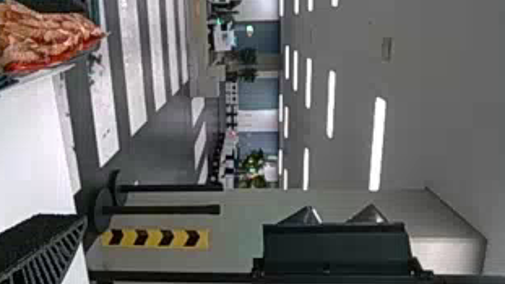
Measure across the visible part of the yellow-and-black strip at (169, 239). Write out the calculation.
Actual size ≈ 77.6 cm
Opposite edges: (103, 239), (208, 239)
Apparent size = 208 − 103 = 105 px
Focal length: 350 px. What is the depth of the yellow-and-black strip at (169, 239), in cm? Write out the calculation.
Depth = focal length × actual size / apparent size = 350 × 77.6 / 105 = 258.7 cm
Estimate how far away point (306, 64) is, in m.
8.94
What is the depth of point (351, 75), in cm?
529.5
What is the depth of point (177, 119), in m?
5.54
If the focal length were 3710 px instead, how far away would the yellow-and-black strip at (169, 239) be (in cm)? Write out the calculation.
Depth = focal length × actual size / apparent size = 3710 × 77.6 / 105 = 2741.9 cm
